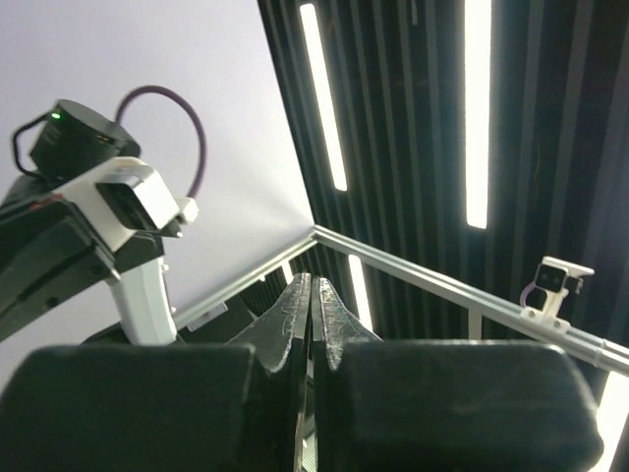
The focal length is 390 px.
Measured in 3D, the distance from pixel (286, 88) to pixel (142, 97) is 215 cm.
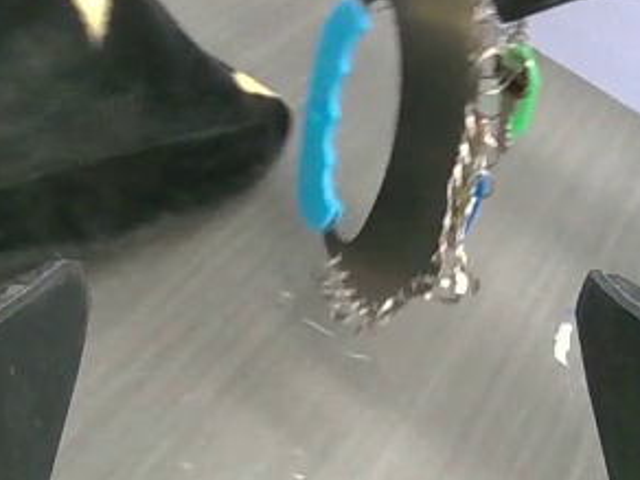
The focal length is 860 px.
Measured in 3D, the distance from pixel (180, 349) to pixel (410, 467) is 12 cm.
